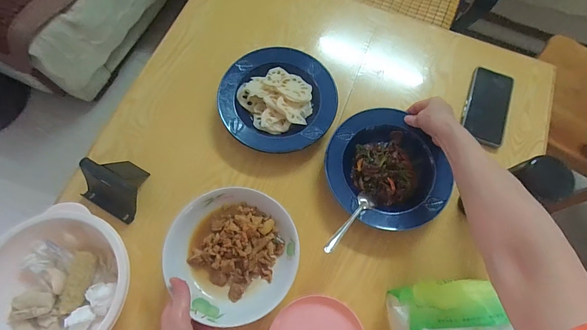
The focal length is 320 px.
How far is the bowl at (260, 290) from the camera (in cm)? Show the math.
Edge pixels: (228, 187), (228, 328)
Real size across the line of sight ≈ 19.8 cm
Apparent size = 328 - 187 = 141 px
Depth = focal length · real size / apparent size = 320 · 19.8 / 141 = 44.9 cm
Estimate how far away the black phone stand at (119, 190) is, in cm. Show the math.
Edge pixels: (79, 163), (137, 198)
Real size across the line of sight ≈ 11.1 cm
Apparent size = √((137 - 79)² + (198 - 163)²) = 68 px
Depth = focal length · real size / apparent size = 320 · 11.1 / 68 = 52.2 cm
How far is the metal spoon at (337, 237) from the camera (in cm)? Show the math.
Edge pixels: (371, 198), (323, 250)
Real size across the line of sight ≈ 11.0 cm
Apparent size = √((371 - 323)² + (250 - 198)²) = 71 px
Depth = focal length · real size / apparent size = 320 · 11.0 / 71 = 49.6 cm
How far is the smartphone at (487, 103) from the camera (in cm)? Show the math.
Edge pixels: (499, 73), (480, 144)
Real size across the line of sight ≈ 14.3 cm
Apparent size = √((499 - 480)² + (144 - 73)²) = 73 px
Depth = focal length · real size / apparent size = 320 · 14.3 / 73 = 62.7 cm
